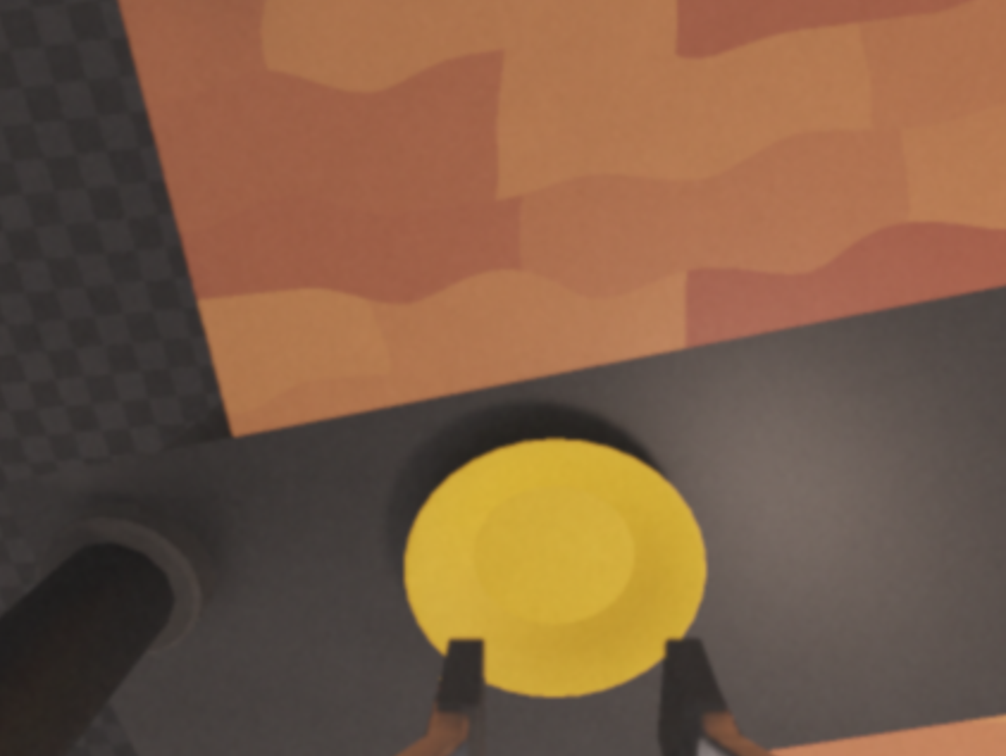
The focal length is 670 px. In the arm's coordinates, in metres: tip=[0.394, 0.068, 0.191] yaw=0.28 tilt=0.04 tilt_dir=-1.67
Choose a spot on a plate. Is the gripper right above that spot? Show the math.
Plate: at (556, 566)
Going straight down, the gripper lands at: (550, 367)
Error right in the image ≈ 0.004 m
Error up in the image ≈ -0.117 m
Image right, in the arm's axes = (cos(yaw), sin(yaw)) = (cos(0.28), sin(0.28)) = (0.961, 0.276)
Image up, in the arm's axes = (-sin(yaw), cos(yaw)) = (-0.276, 0.961)
Move = error right × image right + error up × image up = 0.004 × (0.961, 0.276) + (-0.117) × (-0.276, 0.961) = (0.036, -0.111) m
New position = tip + move = (0.394, 0.068) + (0.036, -0.111) = (0.430, -0.043) m
Length of the move = √(0.036² + (-0.111)²) = 0.117 m
Lined up (within 0.02 m)? 0.117 ≥ 0.02, so no
